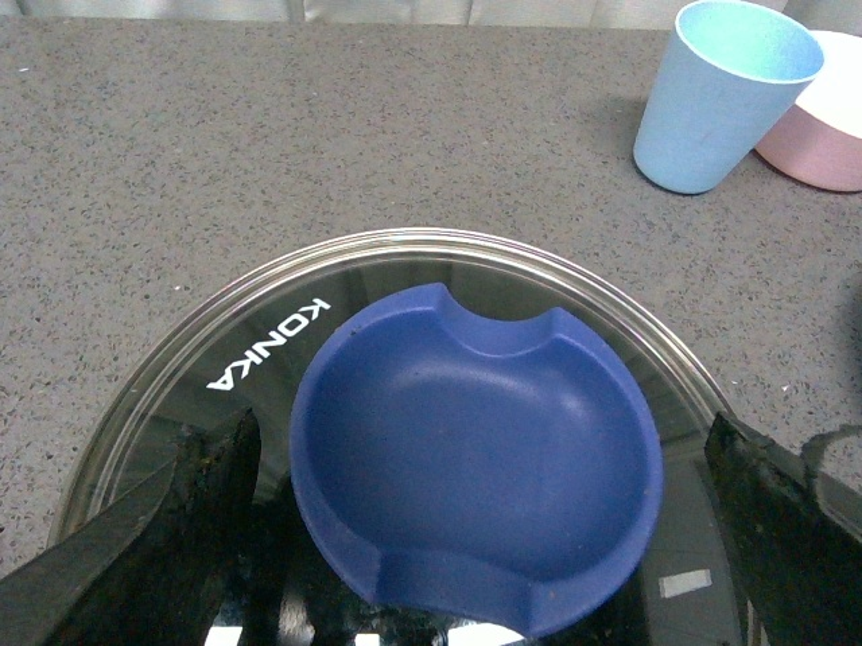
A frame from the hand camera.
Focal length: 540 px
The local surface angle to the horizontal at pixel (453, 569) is 16 degrees.
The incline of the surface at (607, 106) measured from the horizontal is 0 degrees.
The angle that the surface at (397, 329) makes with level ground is 38 degrees.
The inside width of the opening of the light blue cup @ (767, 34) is 6.9 cm.
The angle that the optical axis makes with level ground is 55 degrees.
